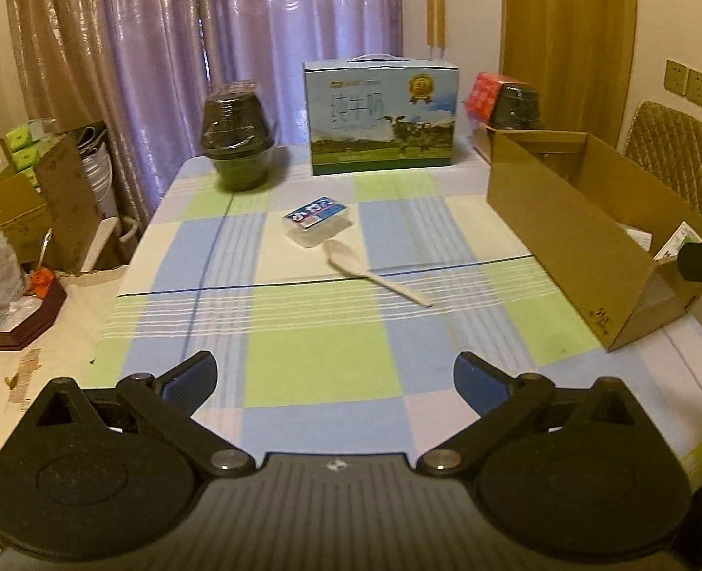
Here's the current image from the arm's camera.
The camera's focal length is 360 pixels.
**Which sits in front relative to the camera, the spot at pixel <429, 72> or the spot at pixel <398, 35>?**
the spot at pixel <429, 72>

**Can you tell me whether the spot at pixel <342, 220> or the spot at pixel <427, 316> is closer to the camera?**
the spot at pixel <427, 316>

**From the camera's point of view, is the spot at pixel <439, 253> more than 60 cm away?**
no

